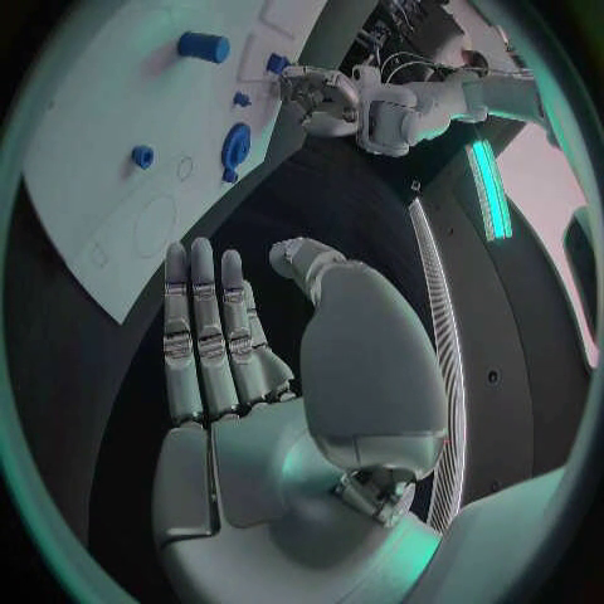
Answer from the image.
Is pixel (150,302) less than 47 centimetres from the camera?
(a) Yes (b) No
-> a
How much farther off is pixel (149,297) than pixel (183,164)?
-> 6 centimetres.
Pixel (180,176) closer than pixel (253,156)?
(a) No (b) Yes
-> b
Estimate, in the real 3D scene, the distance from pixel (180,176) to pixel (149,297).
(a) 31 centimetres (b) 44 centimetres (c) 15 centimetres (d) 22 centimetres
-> c
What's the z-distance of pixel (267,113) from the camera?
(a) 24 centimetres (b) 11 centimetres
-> a
